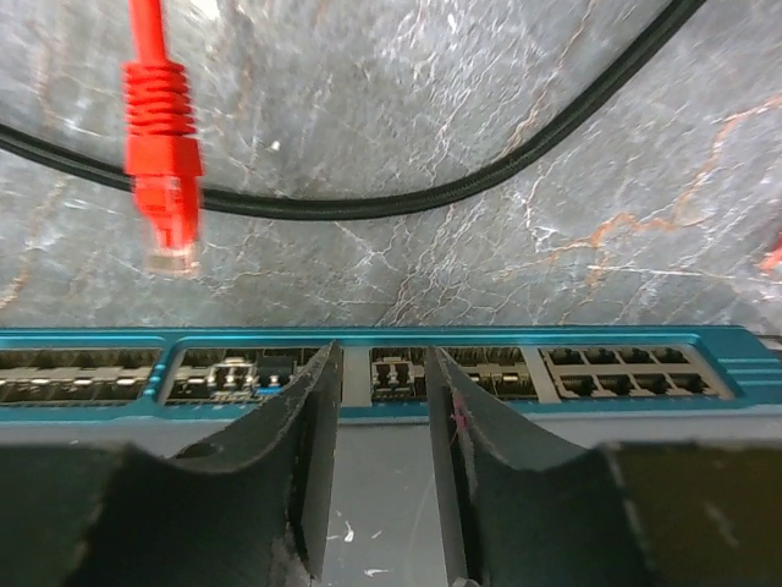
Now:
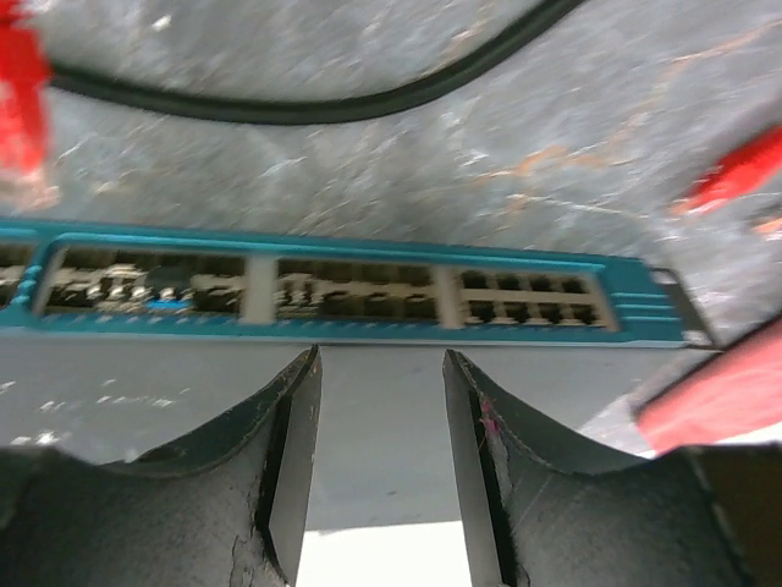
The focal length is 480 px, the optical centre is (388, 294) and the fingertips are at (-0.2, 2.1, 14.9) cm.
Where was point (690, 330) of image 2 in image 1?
out of view
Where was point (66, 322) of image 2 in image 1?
[185, 411]
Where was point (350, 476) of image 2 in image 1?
out of view
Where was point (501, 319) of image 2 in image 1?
[599, 392]
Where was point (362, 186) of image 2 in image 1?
[444, 271]
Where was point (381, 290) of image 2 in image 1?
[472, 371]
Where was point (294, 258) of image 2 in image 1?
[386, 346]
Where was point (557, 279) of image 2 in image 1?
[652, 351]
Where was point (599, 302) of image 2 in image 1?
[703, 370]
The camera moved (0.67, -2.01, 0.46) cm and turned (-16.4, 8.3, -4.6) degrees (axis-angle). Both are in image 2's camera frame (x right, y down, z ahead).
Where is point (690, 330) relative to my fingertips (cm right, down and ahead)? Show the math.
In image 1: out of view, so can't triangulate
Depth ≈ 19.5 cm
Right of the camera = (x − centre x) × depth / focal length = (690 − 388) × 19.5 / 480 = 12.3 cm
Down from the camera = (y − centre y) × depth / focal length = (330 − 294) × 19.5 / 480 = 1.5 cm
From the fingertips = (right, down, depth) − fingertips = (12.3, 1.5, 19.5) − (-0.2, 2.1, 14.9) = (12.5, -0.6, 4.6) cm
If I closed now, would that point be between the fingertips? no
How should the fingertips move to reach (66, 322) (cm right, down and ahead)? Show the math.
In image 1: (185, 411)
Lens distortion: small
With the camera's turn undone = (185, 411) rotated by (16.4, -8.3, 4.6) degrees = (99, 254)
Parallax in y = 254 − 322 = -68 px
Pixels from centre = 254 − 294 = -40 px
Depth = (focal length × move down − pixels from centre × move ahead) / parallax = (480 × (-2.01) − (-40) × 0.46) / (-68) = (-964.8 − (-18.4)) / (-68) = -946.4 / (-68) = 13.9 cm
Right of the camera ≈ -9.5 cm
Down from the camera ≈ 0.8 cm
From the fingertips = (right, down, depth) − fingertips = (-9.5, 0.8, 13.9) − (-0.2, 2.1, 14.9) = (-9.3, -1.3, -1.0) cm
If I closed now, would that point be between the fingertips? no
